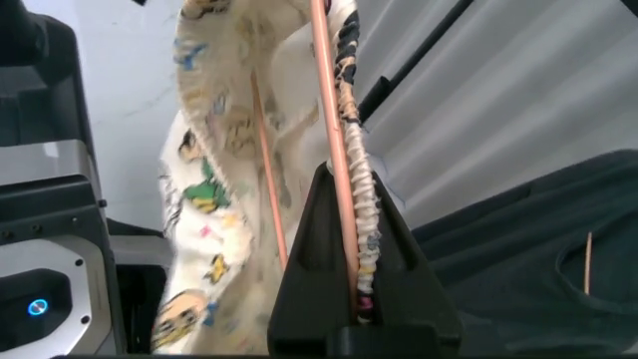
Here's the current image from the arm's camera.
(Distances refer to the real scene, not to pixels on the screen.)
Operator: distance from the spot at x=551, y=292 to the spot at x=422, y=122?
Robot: approx. 3.6ft
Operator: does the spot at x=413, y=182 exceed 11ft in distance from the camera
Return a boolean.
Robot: false
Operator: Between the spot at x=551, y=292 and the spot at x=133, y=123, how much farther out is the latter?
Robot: approx. 2.5ft
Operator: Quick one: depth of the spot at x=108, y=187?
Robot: approx. 3.5ft
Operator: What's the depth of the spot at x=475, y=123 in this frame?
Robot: approx. 4.0ft
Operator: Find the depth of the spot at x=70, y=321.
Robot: approx. 1.0ft
